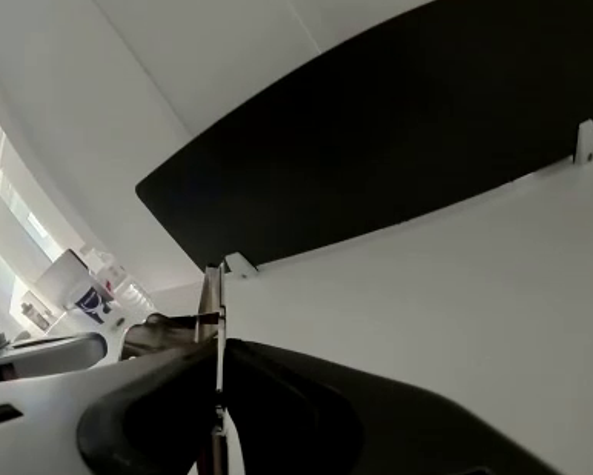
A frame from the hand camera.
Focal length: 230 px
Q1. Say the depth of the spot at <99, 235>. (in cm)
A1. 53.4 cm.

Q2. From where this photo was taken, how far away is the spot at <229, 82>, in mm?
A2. 341 mm.

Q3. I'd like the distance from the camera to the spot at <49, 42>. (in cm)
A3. 23.0 cm.

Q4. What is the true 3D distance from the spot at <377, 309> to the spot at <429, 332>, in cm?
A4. 6.6 cm.

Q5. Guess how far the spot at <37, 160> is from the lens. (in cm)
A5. 38.8 cm.

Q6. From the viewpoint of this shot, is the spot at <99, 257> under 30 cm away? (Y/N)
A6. N.

